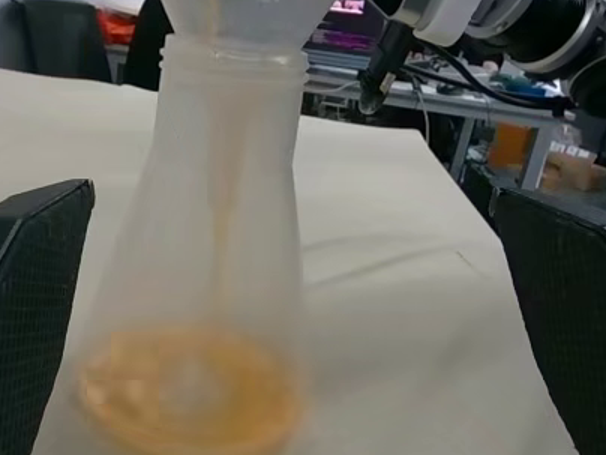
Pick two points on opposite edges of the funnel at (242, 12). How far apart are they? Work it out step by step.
Physical span ≈ 4.2 cm
Opposite edges: (162, 3), (320, 21)
Span in the image = √((320 - 162)² + (21 - 3)²) = 159 px
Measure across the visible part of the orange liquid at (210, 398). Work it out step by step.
Physical span ≈ 8.6 cm
Opposite edges: (81, 389), (302, 405)
Span in the image = √((302 - 81)² + (405 - 389)²) = 222 px
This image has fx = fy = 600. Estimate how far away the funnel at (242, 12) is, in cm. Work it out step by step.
Distance = focal length · physical span / span in the image = 600 · 4.2 / 159 = 15.8 cm
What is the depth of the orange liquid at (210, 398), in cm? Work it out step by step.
Distance = focal length · physical span / span in the image = 600 · 8.6 / 222 = 23.2 cm
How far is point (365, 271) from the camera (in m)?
0.371
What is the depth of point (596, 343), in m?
0.071
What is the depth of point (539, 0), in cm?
30.2
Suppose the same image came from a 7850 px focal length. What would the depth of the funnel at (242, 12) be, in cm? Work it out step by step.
Distance = focal length · physical span / span in the image = 7850 · 4.2 / 159 = 207.4 cm
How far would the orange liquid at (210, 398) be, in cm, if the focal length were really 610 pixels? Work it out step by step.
Distance = focal length · physical span / span in the image = 610 · 8.6 / 222 = 23.6 cm
